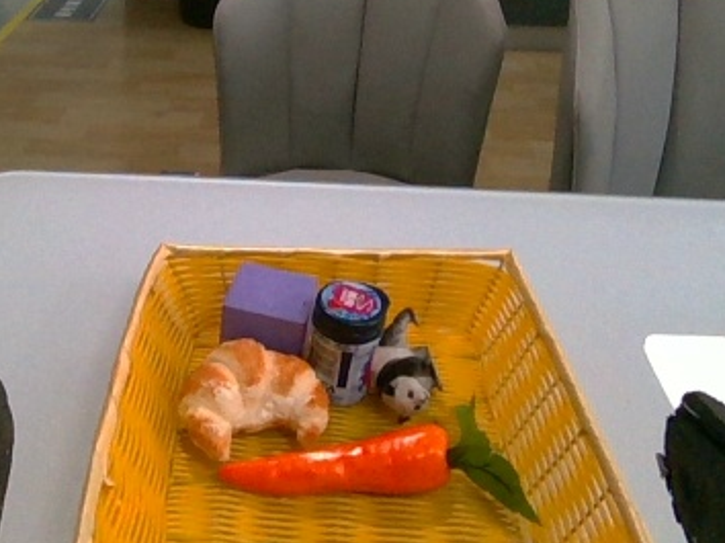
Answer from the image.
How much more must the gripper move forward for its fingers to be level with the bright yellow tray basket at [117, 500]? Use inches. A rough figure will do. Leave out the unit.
9
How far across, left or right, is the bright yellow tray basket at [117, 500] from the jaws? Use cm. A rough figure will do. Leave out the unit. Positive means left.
8
